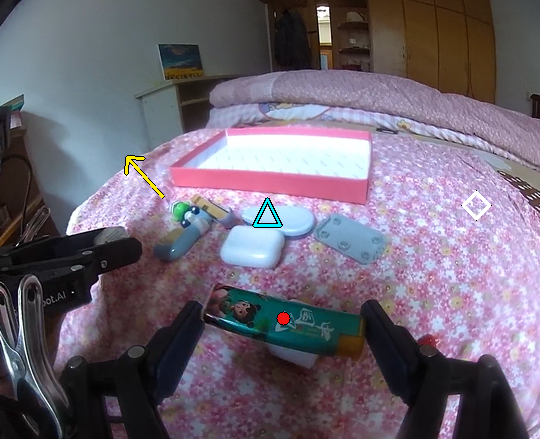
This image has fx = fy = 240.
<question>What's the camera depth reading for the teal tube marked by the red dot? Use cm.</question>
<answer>10.1</answer>
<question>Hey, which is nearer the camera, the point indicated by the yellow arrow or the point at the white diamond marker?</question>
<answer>point at the white diamond marker</answer>
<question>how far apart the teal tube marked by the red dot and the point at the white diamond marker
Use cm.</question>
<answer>31.3</answer>
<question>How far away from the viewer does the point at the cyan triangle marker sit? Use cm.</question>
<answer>24.9</answer>
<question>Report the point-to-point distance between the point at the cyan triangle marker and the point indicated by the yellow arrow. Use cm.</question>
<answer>153.4</answer>
